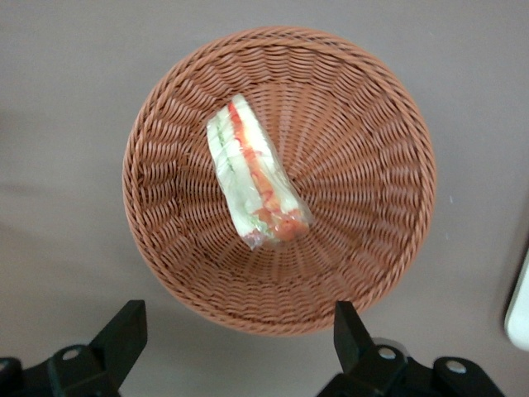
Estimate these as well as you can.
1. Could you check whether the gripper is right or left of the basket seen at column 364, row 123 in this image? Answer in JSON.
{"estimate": "left"}
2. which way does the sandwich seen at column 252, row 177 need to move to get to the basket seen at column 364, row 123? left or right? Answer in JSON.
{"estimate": "right"}
